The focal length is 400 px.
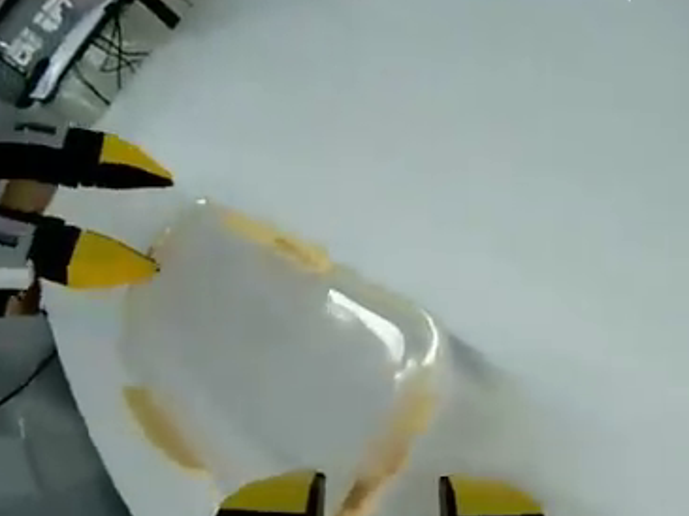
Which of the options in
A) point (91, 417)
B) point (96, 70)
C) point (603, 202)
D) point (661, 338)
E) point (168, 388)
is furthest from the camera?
point (96, 70)

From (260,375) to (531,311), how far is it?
16.0 centimetres

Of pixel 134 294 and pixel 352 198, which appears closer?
pixel 352 198

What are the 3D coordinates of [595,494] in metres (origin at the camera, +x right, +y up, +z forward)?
(0.112, -0.104, 0.129)

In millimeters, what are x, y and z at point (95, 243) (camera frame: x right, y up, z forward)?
(-110, 9, 152)

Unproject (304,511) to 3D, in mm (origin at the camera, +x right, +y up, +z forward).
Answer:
(-10, -58, 79)

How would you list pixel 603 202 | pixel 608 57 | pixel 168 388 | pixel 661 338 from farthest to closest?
pixel 168 388 → pixel 608 57 → pixel 603 202 → pixel 661 338

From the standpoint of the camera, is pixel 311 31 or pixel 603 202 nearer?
pixel 603 202

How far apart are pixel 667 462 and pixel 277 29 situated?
0.516 metres

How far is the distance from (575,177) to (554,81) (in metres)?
0.080

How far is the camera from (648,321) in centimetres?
14.8

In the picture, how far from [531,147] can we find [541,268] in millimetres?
77

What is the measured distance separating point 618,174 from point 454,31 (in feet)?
0.594

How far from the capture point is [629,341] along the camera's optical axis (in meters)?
0.149

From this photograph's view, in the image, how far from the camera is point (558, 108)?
0.213m

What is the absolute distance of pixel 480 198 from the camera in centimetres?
21.3

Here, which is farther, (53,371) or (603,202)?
(53,371)

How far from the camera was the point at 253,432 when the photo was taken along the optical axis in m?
0.222

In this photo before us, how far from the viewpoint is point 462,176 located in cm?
22.4

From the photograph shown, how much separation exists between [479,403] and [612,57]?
25.0 cm

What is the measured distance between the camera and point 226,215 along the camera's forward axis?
30.6 centimetres

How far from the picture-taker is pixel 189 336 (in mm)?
277

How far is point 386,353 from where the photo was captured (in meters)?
0.203
